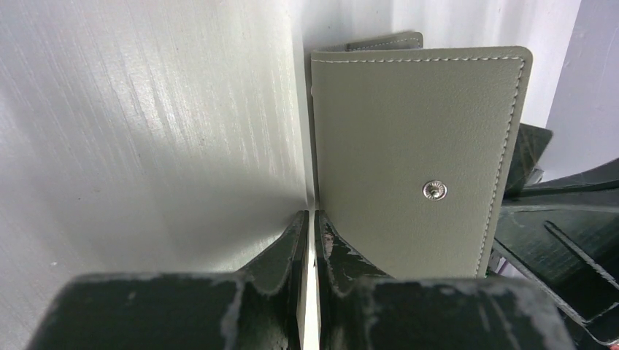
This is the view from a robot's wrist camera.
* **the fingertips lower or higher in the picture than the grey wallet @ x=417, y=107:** lower
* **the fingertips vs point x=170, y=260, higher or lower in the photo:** higher
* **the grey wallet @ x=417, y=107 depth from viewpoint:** 110 millimetres
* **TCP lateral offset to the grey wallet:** right: 38 millimetres
